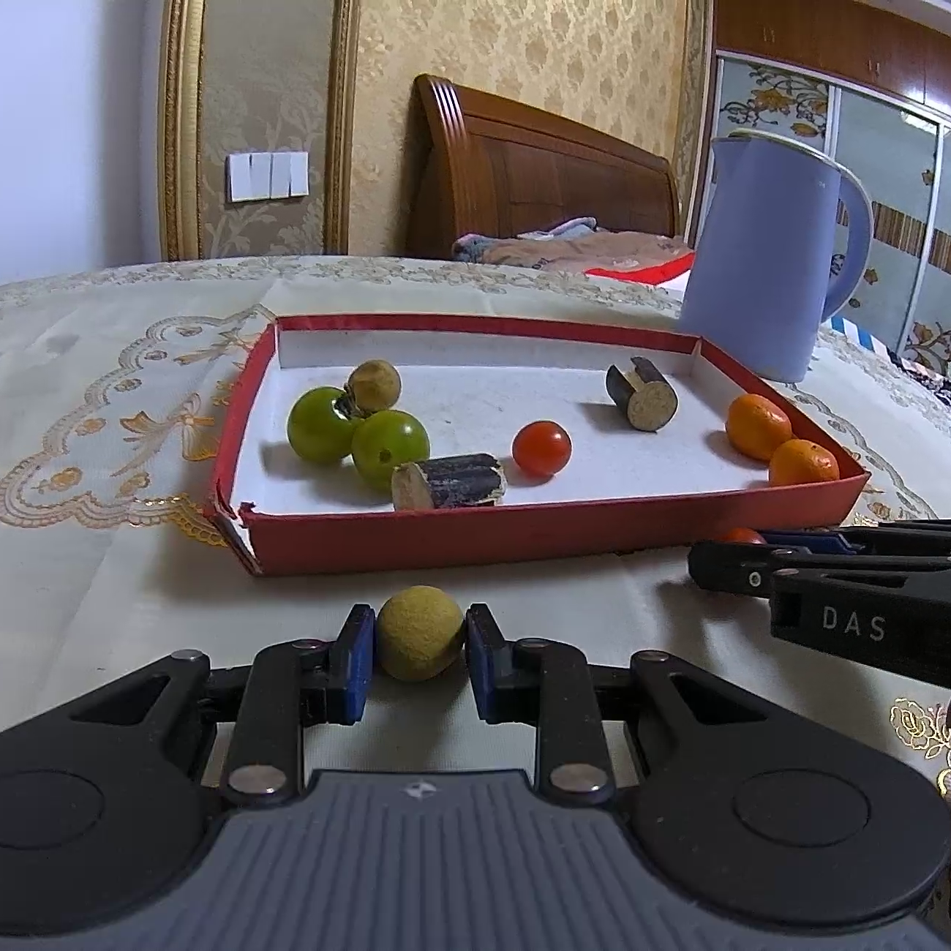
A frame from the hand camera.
Pushing the yellowish-brown round fruit at [421, 633] to the red tomato at [541, 450] moves it, in depth from the camera, farther
Along the image's vertical axis, the yellowish-brown round fruit at [421, 633] is displaced from the red tomato at [541, 450] in this direction: down.
